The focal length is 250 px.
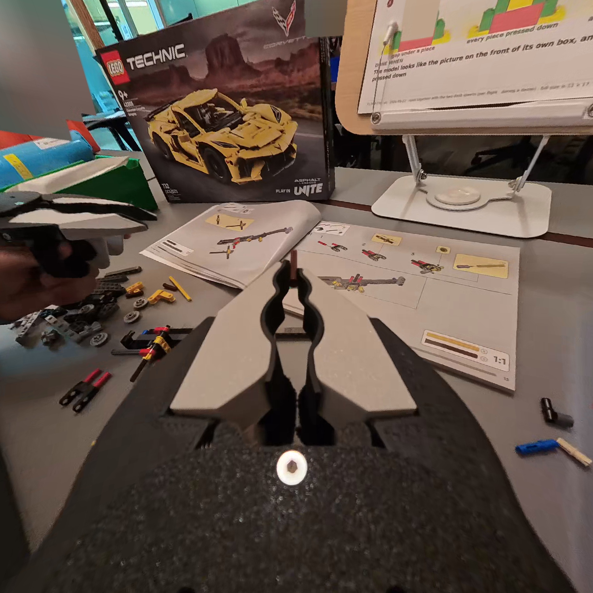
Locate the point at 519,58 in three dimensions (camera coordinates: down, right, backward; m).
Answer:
(-0.220, 0.206, -0.230)

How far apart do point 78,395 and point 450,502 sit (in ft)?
1.051

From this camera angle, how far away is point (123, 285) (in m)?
0.373

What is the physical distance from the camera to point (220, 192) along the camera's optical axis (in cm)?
52.5

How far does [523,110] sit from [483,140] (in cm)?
296.7

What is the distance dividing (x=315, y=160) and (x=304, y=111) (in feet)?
0.231

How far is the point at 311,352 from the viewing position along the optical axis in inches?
3.20

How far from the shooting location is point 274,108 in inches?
15.42

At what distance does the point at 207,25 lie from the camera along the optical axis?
0.349m

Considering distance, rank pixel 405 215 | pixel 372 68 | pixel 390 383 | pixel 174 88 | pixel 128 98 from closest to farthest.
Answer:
pixel 390 383
pixel 372 68
pixel 405 215
pixel 174 88
pixel 128 98

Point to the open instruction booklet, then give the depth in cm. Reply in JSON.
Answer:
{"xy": [417, 298], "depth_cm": 26.3}

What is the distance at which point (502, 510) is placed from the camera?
4.7cm

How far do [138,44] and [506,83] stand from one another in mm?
511

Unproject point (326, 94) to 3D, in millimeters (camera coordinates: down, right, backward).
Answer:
(-311, 46, -383)

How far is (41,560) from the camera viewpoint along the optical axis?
4.2cm

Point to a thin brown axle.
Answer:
[293, 263]

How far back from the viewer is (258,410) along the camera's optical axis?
0.071 m

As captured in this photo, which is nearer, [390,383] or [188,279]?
[390,383]
